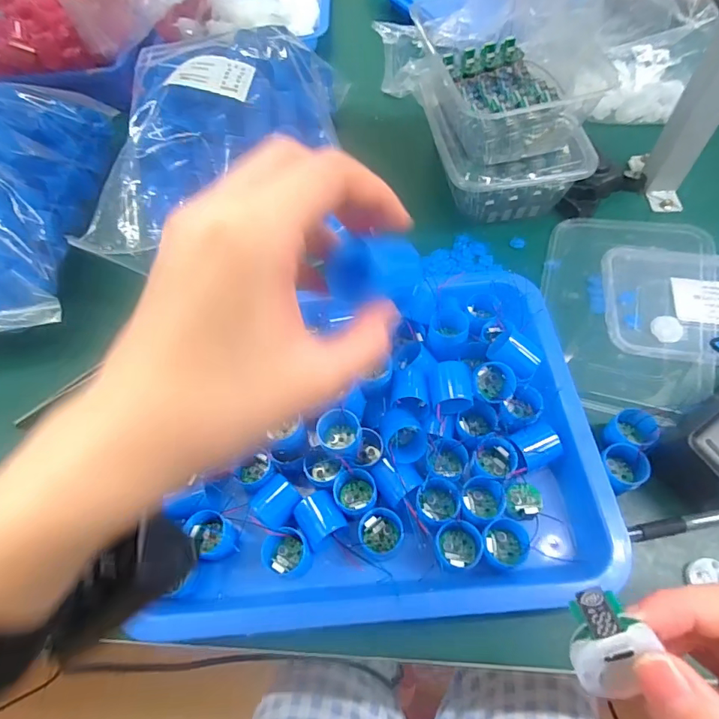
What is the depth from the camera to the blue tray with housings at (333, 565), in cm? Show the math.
Opposite edges: (166, 506), (618, 506)
Physical size across the view ≈ 33.3 cm
Size in pixels = 618 − 166 = 452 px
Focal length ≈ 450 px
Distance = focal length × physical size / size in pixels = 450 × 33.3 / 452 = 33.2 cm
